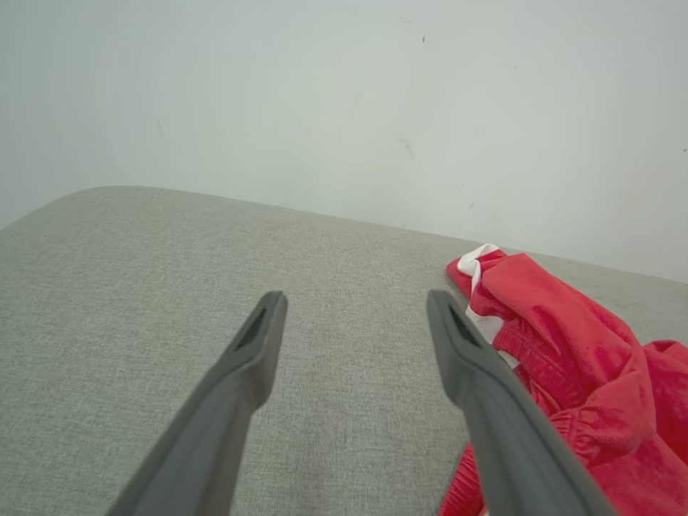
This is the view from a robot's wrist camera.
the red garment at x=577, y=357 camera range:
19.6 cm
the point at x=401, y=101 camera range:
55.9 cm
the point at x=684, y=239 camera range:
72.0 cm
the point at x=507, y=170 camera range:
62.4 cm
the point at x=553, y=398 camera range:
20.8 cm
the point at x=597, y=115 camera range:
58.2 cm
